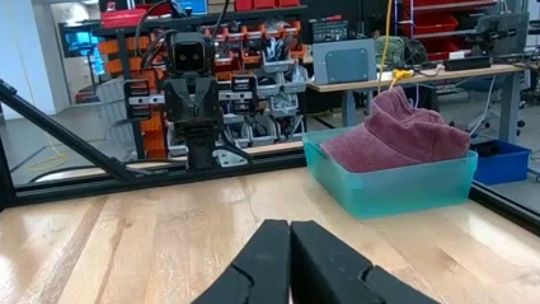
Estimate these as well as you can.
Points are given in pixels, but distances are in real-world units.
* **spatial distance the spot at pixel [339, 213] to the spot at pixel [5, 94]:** 0.57 m
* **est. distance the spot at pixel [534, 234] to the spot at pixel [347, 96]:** 2.04 m
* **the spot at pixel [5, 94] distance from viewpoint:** 0.67 m
